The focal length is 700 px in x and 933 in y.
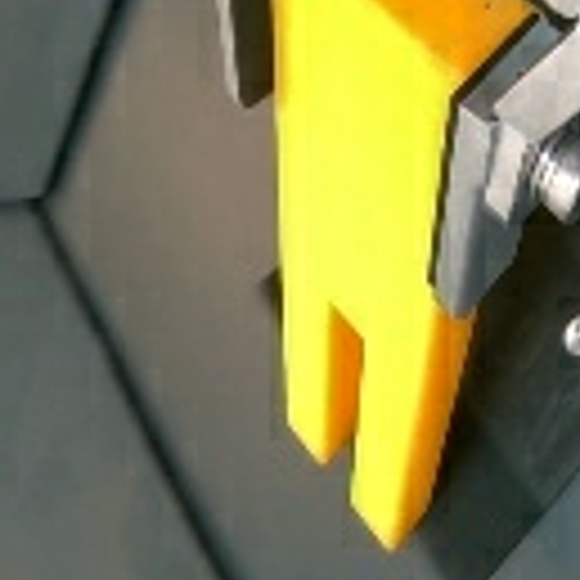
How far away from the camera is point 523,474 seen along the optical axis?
0.25 m

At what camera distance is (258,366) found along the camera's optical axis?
1.104 feet

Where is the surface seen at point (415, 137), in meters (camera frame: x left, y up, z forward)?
(-0.024, 0.021, 0.130)

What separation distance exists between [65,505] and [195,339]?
95 millimetres

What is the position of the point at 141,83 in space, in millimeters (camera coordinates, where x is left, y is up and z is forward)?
(78, 83, 378)

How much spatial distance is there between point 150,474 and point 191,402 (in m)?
0.04

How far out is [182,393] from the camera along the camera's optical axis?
0.37 metres

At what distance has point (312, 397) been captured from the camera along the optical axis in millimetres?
230

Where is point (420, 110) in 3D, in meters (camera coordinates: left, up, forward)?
(-0.024, 0.024, 0.125)

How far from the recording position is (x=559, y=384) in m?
0.24

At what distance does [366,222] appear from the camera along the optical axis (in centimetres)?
15.8

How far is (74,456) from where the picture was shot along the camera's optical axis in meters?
0.38

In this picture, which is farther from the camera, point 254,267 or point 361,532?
point 254,267

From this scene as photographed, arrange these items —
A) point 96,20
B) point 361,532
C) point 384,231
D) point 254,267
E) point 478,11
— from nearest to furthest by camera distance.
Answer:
1. point 478,11
2. point 384,231
3. point 361,532
4. point 254,267
5. point 96,20

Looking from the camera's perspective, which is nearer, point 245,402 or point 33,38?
point 245,402

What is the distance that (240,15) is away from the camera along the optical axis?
0.15 m

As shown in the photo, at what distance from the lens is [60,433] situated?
0.39 meters

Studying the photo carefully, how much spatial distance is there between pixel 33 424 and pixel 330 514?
0.578ft

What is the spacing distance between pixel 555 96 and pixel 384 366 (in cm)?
9.0

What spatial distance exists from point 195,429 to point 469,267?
0.26 m

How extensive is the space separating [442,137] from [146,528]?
0.926 feet

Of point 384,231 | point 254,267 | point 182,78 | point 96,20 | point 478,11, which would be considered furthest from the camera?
point 96,20

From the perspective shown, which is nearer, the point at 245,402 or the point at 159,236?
the point at 245,402
